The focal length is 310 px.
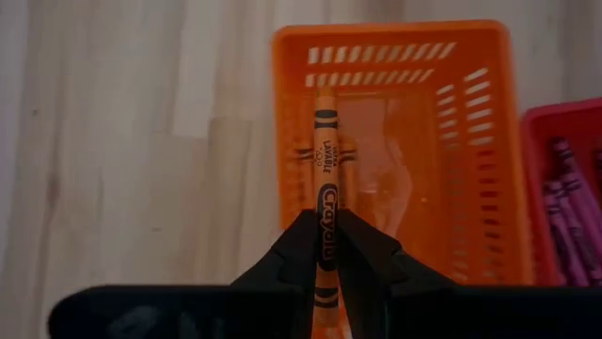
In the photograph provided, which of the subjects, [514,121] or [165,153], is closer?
[514,121]

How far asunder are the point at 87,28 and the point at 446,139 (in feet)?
0.761

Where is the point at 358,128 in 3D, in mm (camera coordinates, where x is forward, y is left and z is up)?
(191, -35, 27)

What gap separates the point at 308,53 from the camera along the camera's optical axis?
15.2 centimetres

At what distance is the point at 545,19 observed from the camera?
20.6 cm

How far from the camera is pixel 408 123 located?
0.630 ft

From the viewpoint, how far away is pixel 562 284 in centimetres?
18.7

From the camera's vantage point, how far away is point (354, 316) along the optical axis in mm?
82

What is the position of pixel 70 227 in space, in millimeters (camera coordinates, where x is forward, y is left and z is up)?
(182, 140, -33)

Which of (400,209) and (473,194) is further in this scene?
(400,209)

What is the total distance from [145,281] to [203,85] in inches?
4.91

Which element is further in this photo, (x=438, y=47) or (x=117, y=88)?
(x=117, y=88)

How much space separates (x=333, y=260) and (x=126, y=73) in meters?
0.175

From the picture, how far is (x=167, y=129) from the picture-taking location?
0.188 metres

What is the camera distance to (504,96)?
14.3cm

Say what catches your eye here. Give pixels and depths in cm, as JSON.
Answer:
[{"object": "orange tray", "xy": [470, 141], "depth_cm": 16.6}, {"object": "orange crayon", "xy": [325, 141], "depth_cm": 10.2}]

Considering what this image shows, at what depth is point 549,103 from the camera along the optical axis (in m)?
0.204

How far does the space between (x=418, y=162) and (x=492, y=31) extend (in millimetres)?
79
